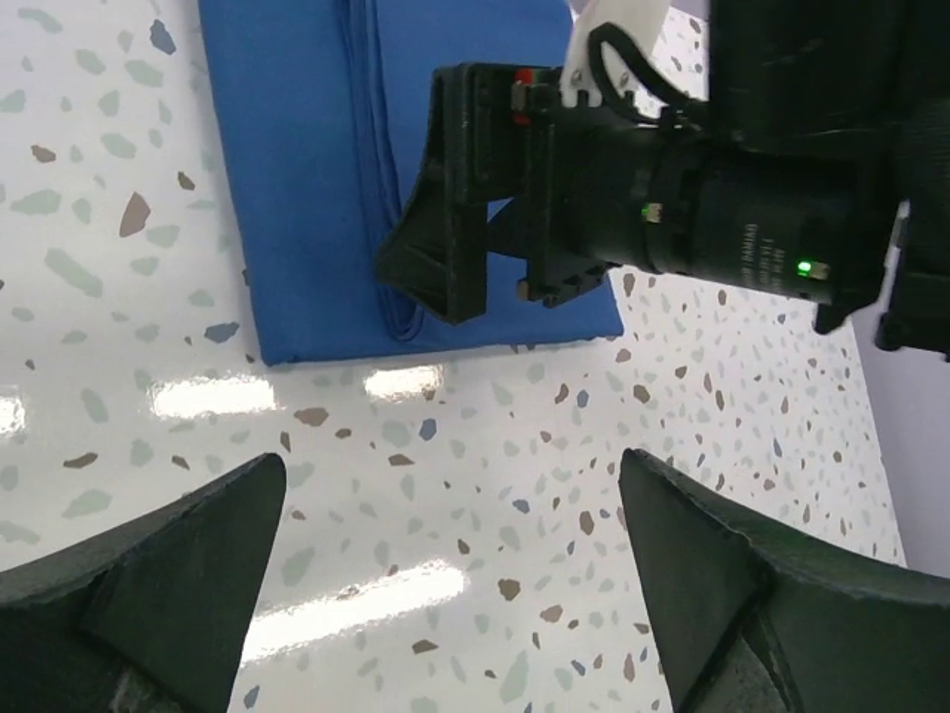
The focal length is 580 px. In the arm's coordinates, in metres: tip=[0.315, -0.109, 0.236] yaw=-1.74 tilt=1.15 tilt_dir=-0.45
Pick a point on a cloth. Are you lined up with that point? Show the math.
Cloth: pixel (318, 82)
Spot straight below the gripper: (262, 476)
Gap right in the image ≈ 0.006 m
Gap up in the image ≈ 0.240 m
Image right, in the arm's axes = (cos(yaw), sin(yaw)) = (cos(-1.74), sin(-1.74)) = (-0.168, -0.986)
Image up, in the arm's axes = (-sin(yaw), cos(yaw)) = (0.986, -0.168)
Move = gap right × image right + gap up × image up = 0.006 × (-0.168, -0.986) + 0.240 × (0.986, -0.168) = (0.236, -0.046) m
Target = tip + move = (0.315, -0.109) + (0.236, -0.046) = (0.551, -0.155) m
Distance to move = √(0.236² + (-0.046)²) = 0.240 m
Lined up (within 0.02 m)? 0.240 ≥ 0.02, so no
